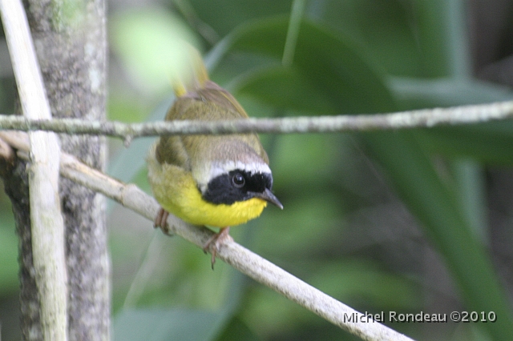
the surface at (437, 21) or the common yellowthroat nearer camera: common yellowthroat
the surface at (232, 160) distance from lens (metres): 0.324
the surface at (86, 142) distance to camera (metres): 0.301
distance from camera to the surface at (371, 90) (metres): 0.324
